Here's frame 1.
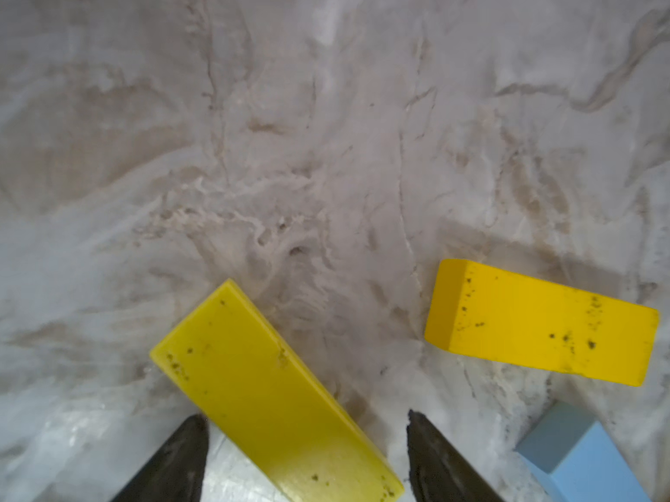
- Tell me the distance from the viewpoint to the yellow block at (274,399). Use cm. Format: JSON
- {"answer_cm": 8.8}
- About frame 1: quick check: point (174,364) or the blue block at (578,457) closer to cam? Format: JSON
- {"answer": "point (174,364)"}
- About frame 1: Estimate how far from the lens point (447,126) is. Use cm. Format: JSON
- {"answer_cm": 12.0}
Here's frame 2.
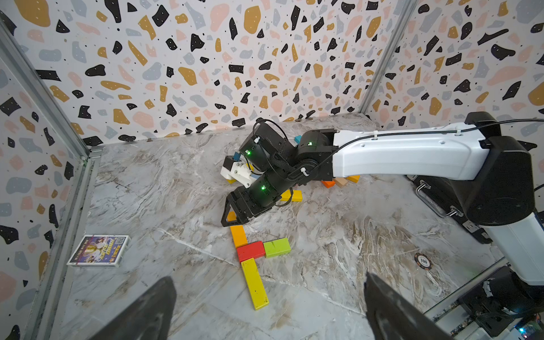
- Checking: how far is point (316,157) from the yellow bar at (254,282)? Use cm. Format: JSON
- {"answer_cm": 26.7}
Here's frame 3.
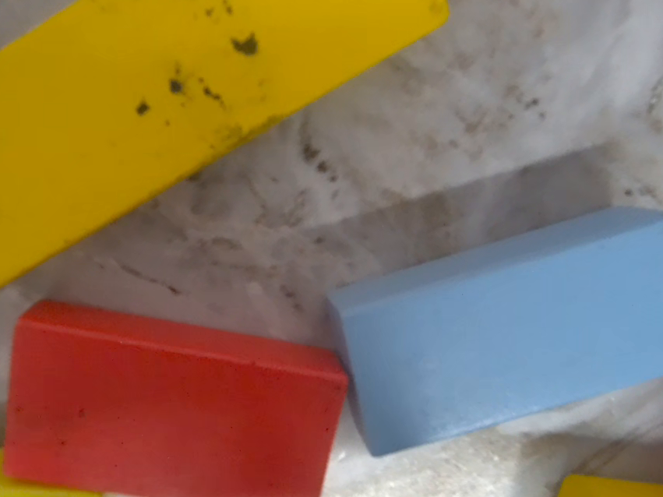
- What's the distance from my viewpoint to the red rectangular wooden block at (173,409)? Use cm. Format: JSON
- {"answer_cm": 9.2}
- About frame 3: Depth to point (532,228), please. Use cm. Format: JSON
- {"answer_cm": 11.8}
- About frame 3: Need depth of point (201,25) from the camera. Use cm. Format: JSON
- {"answer_cm": 8.4}
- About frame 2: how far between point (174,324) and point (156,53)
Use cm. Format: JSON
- {"answer_cm": 62.2}
